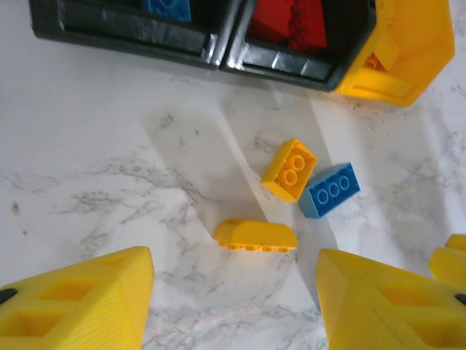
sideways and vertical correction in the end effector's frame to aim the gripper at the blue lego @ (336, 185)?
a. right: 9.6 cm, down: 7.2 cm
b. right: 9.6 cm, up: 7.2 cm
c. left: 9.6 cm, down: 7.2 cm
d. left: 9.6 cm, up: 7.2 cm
a
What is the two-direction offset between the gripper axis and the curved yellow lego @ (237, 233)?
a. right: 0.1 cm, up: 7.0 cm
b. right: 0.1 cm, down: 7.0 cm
b
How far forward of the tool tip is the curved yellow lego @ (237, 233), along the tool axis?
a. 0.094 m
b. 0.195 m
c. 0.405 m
a
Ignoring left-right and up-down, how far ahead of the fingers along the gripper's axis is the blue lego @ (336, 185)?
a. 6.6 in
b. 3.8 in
a
